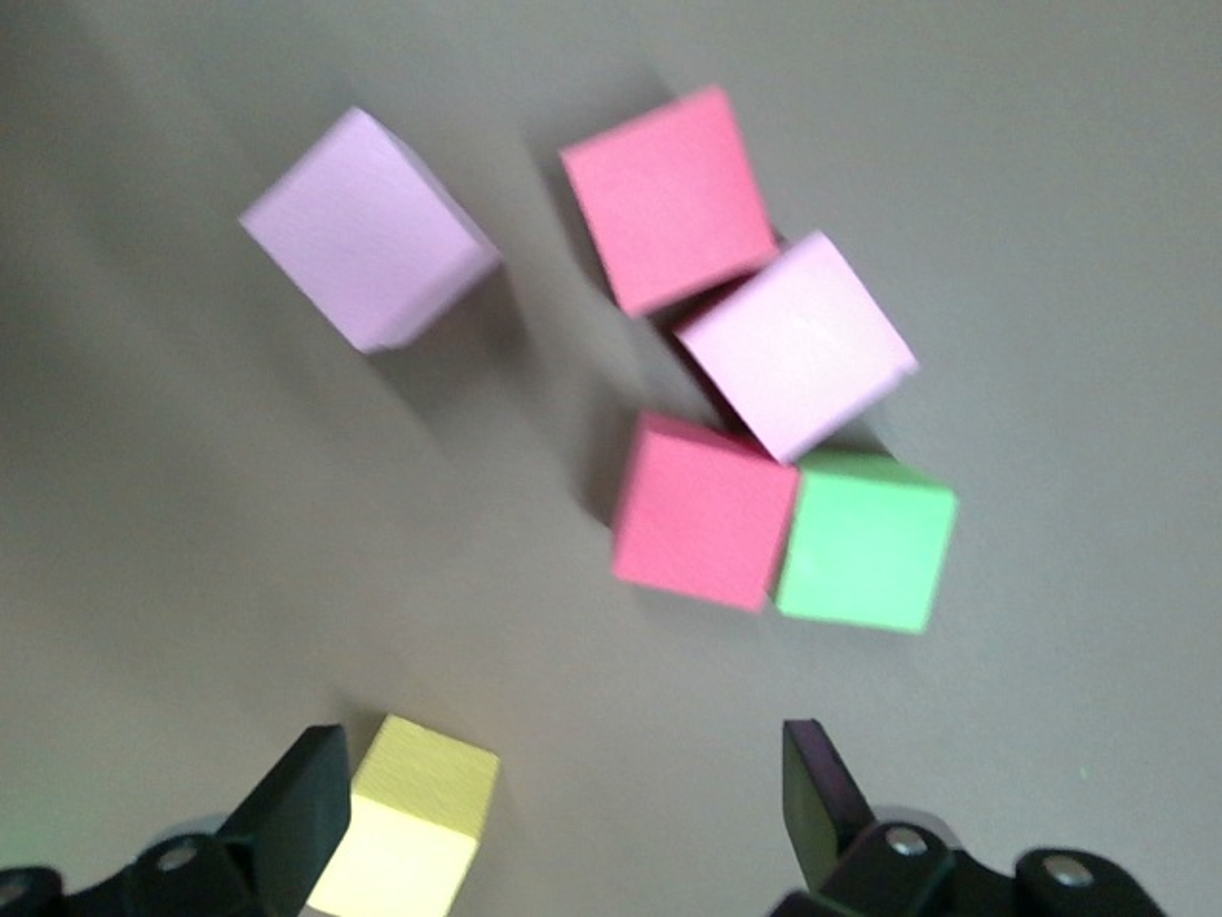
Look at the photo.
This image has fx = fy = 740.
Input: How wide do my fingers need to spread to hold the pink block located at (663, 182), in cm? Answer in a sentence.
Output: Side to side, the width of the pink block located at (663, 182) is about 5.9 centimeters.
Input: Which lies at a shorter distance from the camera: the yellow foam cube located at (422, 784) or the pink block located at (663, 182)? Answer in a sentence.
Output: Checking the yellow foam cube located at (422, 784) against the pink block located at (663, 182), the one with less depth is the pink block.
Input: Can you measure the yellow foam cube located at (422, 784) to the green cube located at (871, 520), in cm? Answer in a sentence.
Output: The Euclidean distance from the yellow foam cube located at (422, 784) to the green cube located at (871, 520) measures 23.0 centimeters.
